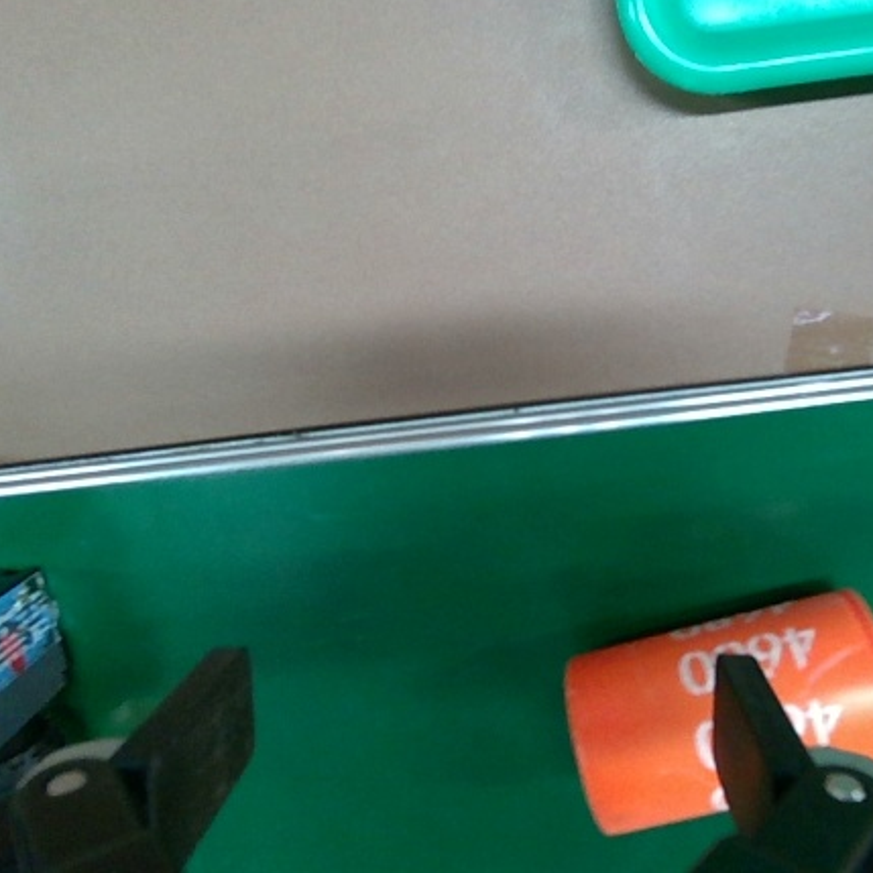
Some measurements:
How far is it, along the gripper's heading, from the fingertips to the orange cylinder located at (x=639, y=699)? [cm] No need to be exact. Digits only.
3

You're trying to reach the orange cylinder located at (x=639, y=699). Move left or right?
right

